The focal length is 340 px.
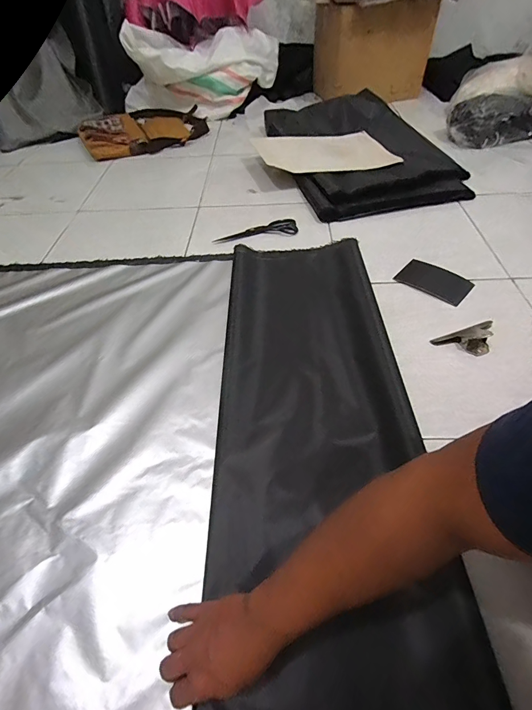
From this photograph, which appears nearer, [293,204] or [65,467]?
[65,467]

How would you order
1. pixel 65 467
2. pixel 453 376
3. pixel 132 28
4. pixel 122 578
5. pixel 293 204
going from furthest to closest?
pixel 132 28 → pixel 293 204 → pixel 453 376 → pixel 65 467 → pixel 122 578

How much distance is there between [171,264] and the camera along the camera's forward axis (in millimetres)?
886

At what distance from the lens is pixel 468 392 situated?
0.619 metres

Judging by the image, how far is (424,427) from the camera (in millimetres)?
569

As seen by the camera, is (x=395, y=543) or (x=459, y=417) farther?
(x=459, y=417)

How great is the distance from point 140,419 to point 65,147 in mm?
1418

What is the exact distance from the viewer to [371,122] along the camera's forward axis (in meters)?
1.337

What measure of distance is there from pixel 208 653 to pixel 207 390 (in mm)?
380

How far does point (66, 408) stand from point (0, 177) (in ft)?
3.906

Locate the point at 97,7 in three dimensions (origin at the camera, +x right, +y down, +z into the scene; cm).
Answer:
(-69.3, -143.0, 139.0)

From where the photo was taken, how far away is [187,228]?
3.271 feet

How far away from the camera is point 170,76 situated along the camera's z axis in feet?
4.616

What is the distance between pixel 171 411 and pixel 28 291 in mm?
523

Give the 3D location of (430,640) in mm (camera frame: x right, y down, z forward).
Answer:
(189, 328, 387)

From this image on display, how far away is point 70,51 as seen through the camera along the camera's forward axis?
4.589 feet

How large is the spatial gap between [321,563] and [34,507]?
467 mm

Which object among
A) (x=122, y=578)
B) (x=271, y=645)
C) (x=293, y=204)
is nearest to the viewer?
(x=271, y=645)

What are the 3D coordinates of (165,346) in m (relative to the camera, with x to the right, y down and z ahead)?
(-0.209, -0.017, 0.703)

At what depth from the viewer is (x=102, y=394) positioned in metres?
0.640

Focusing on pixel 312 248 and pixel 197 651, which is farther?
pixel 312 248

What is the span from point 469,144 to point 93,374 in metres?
1.514

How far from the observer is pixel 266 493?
0.515m
